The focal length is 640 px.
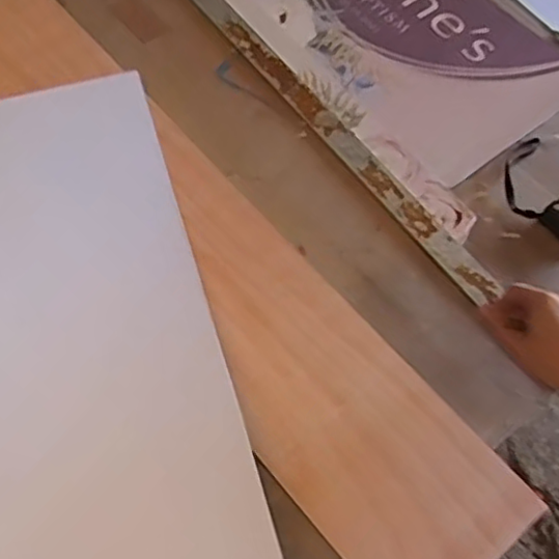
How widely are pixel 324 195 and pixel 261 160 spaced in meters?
0.10

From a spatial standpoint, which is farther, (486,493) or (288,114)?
(288,114)

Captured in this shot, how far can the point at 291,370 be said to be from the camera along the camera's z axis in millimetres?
716

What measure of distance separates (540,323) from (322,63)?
1.633 ft

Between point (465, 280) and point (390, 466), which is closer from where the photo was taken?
point (390, 466)

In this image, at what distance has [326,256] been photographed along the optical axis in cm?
80.0

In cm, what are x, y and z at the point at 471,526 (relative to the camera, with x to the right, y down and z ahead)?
(19.5, 25.2, 64.6)

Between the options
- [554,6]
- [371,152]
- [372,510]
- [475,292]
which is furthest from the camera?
[554,6]

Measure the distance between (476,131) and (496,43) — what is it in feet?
0.54

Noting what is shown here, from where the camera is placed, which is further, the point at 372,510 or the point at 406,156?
the point at 406,156

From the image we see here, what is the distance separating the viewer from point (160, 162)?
0.84 m

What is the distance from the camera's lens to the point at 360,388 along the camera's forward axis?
2.323ft

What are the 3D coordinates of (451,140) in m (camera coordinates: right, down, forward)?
(0.226, -0.182, 0.886)

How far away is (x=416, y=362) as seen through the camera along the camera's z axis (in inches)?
29.62

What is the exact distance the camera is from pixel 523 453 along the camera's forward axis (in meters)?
1.51

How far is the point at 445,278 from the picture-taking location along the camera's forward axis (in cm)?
79.1

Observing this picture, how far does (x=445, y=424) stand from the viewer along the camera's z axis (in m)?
0.70

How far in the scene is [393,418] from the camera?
69.9 cm

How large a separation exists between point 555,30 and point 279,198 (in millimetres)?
499

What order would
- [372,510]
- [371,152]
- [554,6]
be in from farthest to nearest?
1. [554,6]
2. [371,152]
3. [372,510]

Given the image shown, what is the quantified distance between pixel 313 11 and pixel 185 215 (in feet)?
1.33

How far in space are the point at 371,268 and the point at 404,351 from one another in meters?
0.11

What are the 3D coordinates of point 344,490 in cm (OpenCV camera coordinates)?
(6.8, 21.8, 65.1)
